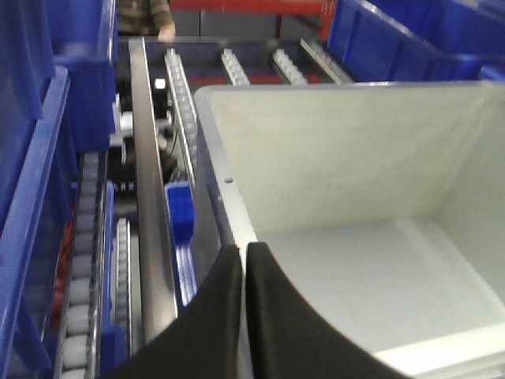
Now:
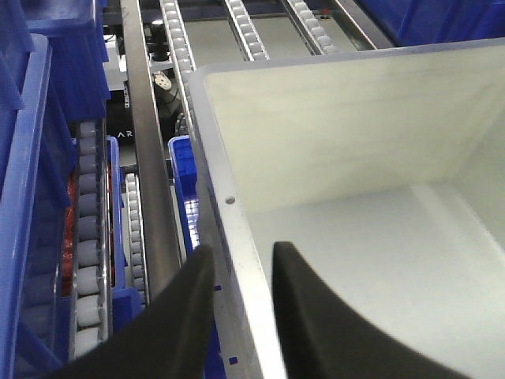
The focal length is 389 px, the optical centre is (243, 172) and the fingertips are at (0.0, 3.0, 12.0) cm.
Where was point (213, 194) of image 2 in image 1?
[213, 183]
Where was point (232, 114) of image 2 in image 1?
[231, 131]
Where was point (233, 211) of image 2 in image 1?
[231, 187]
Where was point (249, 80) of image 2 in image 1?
[247, 100]
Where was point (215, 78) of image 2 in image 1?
[217, 96]
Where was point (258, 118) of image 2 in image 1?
[253, 137]
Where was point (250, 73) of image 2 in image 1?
[248, 94]
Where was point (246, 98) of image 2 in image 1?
[243, 116]
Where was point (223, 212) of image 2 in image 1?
[223, 189]
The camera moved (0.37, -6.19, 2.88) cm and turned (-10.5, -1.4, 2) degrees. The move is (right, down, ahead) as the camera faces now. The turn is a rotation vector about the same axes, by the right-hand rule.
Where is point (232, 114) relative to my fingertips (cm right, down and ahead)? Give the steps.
Match in image 1: (231, 131)
Lens distortion: small
Corrected for the turn = (231, 131) rotated by (10.5, 1.4, -2) degrees = (238, 57)
Parallax in y = 57 - 114 = -57 px
Pixels from centre = 57 - 172 = -115 px
Depth = (focal length × move down - pixels from centre × move ahead) / parallax = (389 × (-6.19) - (-115) × 2.88) / (-57) = (-2407.91 - (-331.2)) / (-57) = -2076.71 / (-57) = 36.4 cm
Right of the camera = (x - centre x) × depth / focal length = (232 - 243) × 36.4 / 389 = -1.0 cm
Down from the camera = (y - centre y) × depth / focal length = (114 - 172) × 36.4 / 389 = -5.4 cm
Offset = (right, down, depth) - fingertips = (-1.0, -5.4, 36.4) - (0.0, 3.0, 12.0) = (-1.0, -8.4, 24.4) cm
Between the fingers? no
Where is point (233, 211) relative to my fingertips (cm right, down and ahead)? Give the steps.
Match in image 1: (231, 187)
Lens distortion: small
Corrected for the turn = (231, 187) rotated by (10.5, 1.4, -2) degrees = (240, 116)
Parallax in y = 116 - 211 = -95 px
Pixels from centre = 116 - 172 = -56 px
Depth = (focal length × move down - pixels from centre × move ahead) / parallax = (389 × (-6.19) - (-56) × 2.88) / (-95) = (-2407.91 - (-161.28)) / (-95) = -2246.63 / (-95) = 23.6 cm
Right of the camera = (x - centre x) × depth / focal length = (233 - 243) × 23.6 / 389 = -0.6 cm
Down from the camera = (y - centre y) × depth / focal length = (211 - 172) × 23.6 / 389 = 2.4 cm
Offset = (right, down, depth) - fingertips = (-0.6, 2.4, 23.6) - (0.0, 3.0, 12.0) = (-0.6, -0.6, 11.6) cm
Between the fingers? no
